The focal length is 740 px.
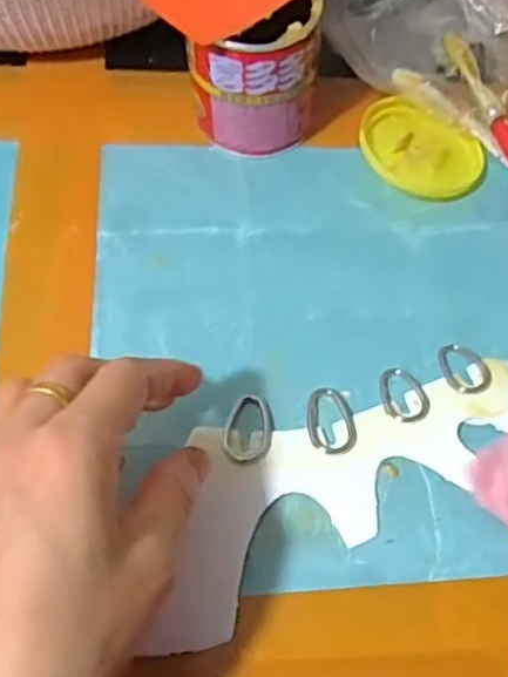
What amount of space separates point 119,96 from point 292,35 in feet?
0.397

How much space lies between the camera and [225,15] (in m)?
0.352

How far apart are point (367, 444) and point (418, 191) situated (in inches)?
5.72

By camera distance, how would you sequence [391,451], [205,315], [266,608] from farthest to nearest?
[205,315] > [391,451] > [266,608]

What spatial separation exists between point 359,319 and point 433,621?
0.143m

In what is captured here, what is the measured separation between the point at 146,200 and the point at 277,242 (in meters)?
0.071

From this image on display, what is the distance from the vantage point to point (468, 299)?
0.360m

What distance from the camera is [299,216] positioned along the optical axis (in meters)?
0.384

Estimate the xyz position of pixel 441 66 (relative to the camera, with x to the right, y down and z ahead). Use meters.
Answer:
(0.107, -0.154, 0.428)

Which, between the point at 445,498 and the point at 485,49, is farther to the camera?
the point at 485,49

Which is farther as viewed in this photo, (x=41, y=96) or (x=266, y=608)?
(x=41, y=96)

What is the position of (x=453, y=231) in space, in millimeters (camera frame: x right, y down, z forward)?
(102, -54, 377)

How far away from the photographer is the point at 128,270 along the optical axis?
0.369m

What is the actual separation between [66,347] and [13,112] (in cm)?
15.3

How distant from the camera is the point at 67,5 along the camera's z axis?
1.284ft

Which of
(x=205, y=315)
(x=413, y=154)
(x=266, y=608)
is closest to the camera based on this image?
(x=266, y=608)

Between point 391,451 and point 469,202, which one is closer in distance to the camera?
point 391,451

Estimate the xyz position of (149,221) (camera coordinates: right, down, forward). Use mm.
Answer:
(-52, -58, 384)

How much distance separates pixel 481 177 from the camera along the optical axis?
1.287 feet

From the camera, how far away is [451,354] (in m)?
0.344

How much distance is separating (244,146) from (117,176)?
67mm

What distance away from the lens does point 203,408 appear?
0.334 metres

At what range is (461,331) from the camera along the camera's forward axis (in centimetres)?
35.2
